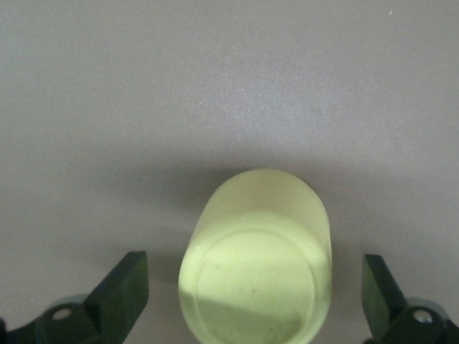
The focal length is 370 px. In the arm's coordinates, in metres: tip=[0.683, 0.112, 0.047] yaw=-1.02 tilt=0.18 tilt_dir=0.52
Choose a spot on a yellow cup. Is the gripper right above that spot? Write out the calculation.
Yellow cup: pixel (262, 261)
Where the gripper would land: (258, 263)
Gap right in the picture ~ 0.004 m
Gap up in the picture ~ 0.012 m
Picture right, in the arm's axes = (cos(yaw), sin(yaw)) = (cos(-1.02), sin(-1.02)) = (0.523, -0.852)
Picture up, in the arm's axes = (-sin(yaw), cos(yaw)) = (0.852, 0.523)
Move = gap right * picture right + gap up * picture up = 0.004 * (0.523, -0.852) + 0.012 * (0.852, 0.523) = (0.012, 0.003) m
Goal = tip + move = (0.683, 0.112) + (0.012, 0.003) = (0.695, 0.115) m
Length of the move = sqrt(0.012**2 + 0.003**2) = 0.012 m
Lined up (within 0.02 m)? 0.012 < 0.02, so yes
